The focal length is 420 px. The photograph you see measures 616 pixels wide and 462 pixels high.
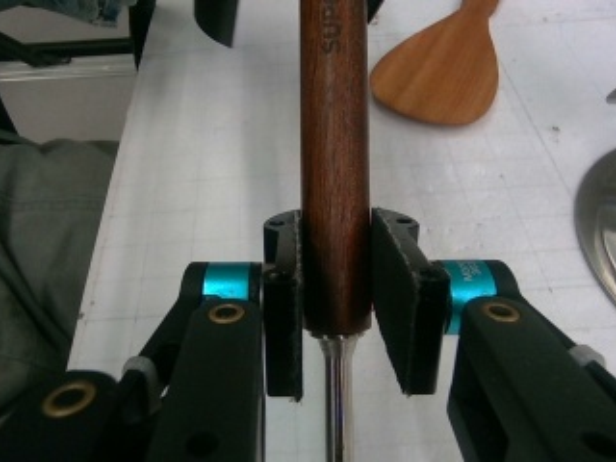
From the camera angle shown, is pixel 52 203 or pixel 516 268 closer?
pixel 516 268

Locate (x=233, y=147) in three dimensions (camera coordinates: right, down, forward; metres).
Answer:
(-0.044, -0.049, 0.245)

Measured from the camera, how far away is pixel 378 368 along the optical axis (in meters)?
0.175

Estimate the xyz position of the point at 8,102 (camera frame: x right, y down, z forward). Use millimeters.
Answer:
(-940, -402, 1273)

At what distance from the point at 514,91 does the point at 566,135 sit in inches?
1.71

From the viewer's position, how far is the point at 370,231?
0.100 metres

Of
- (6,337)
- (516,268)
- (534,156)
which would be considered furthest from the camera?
(6,337)

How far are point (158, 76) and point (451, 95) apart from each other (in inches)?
7.60

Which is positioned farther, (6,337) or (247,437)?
(6,337)

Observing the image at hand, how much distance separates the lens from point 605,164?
229mm

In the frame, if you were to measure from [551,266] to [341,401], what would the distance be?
14.8 centimetres

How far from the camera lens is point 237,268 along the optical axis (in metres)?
0.081

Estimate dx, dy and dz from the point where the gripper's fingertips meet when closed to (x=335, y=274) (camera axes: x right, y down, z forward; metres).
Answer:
(0.001, 0.004, -0.017)

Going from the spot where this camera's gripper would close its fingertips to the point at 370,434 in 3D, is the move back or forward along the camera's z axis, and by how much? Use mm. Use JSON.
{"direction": "forward", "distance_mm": 49}

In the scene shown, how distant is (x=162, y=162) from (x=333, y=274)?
0.178 metres

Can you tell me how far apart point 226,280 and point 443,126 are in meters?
0.209

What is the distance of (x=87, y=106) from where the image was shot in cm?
124.5

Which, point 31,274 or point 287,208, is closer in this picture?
point 287,208

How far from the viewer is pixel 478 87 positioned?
258mm

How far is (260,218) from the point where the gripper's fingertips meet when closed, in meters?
0.110

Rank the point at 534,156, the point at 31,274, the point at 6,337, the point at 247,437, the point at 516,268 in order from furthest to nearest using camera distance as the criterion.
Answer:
the point at 31,274, the point at 6,337, the point at 534,156, the point at 516,268, the point at 247,437

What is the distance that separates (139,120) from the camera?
26.0 centimetres

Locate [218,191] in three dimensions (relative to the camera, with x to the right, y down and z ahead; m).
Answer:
(-0.049, -0.022, 0.227)

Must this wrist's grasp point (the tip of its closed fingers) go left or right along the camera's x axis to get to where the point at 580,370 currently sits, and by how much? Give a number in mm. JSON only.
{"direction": "right", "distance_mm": 30}

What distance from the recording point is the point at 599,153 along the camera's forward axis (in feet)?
0.775

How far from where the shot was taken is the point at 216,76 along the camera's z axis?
11.10 inches

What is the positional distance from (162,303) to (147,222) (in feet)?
0.159
